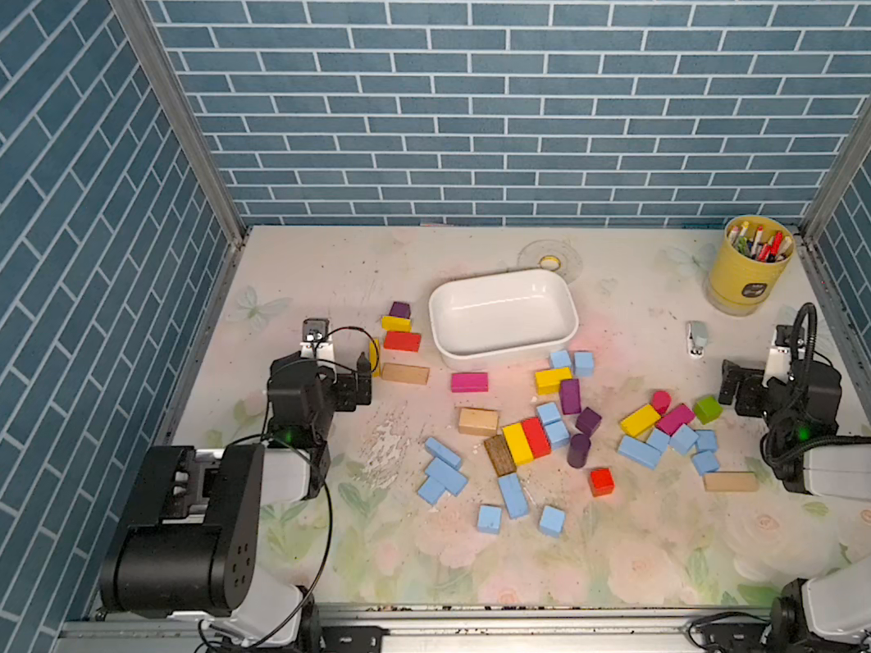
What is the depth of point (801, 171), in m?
1.16
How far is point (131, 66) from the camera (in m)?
0.94
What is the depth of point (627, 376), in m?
1.01
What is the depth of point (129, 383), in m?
0.92
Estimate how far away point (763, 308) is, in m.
1.10
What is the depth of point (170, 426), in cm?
101.3
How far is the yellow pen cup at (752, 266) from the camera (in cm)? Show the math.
Physical size ≈ 18.2 cm
Endpoints: (739, 316), (766, 215)
Size in the image = √((766 − 739)² + (316 − 215)²) = 105 px
Focal length ≈ 600 px
Depth = focal length × physical size ÷ size in the image = 600 × 18.2 ÷ 105 = 104.0 cm
